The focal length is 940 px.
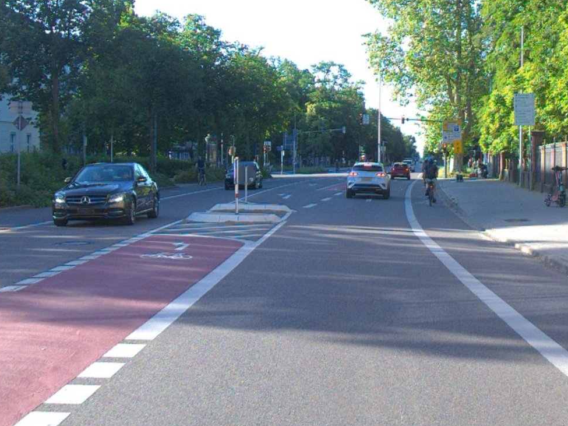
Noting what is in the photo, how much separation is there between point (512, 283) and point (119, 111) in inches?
1456

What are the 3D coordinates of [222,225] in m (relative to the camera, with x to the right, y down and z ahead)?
(-1.37, 0.26, 21.32)

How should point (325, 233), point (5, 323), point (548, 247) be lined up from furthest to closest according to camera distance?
point (325, 233) > point (548, 247) > point (5, 323)

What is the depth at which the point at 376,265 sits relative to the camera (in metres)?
13.7

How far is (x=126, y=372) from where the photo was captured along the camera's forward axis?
22.4ft

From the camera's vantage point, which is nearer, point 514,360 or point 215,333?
point 514,360

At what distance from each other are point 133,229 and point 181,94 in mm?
34288

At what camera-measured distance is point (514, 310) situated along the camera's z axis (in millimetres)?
9494

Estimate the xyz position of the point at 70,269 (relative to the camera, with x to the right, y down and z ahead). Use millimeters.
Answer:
(-2818, 709, 12673)

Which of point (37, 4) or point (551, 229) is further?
point (37, 4)

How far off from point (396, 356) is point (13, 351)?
2.98m

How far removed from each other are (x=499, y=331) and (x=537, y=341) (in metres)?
0.57

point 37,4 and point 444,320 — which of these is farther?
point 37,4

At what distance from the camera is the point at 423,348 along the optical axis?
765cm

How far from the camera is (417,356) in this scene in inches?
288

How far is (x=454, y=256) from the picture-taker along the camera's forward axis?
597 inches

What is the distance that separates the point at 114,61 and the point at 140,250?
24.3 meters

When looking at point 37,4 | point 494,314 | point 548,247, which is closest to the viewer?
point 494,314

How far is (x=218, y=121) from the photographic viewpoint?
67.8 m

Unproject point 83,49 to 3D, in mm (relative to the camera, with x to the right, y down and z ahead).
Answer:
(-7499, -5829, 35338)

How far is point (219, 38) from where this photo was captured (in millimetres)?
69852

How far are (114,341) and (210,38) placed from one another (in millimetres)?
61031

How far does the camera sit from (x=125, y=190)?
22319mm
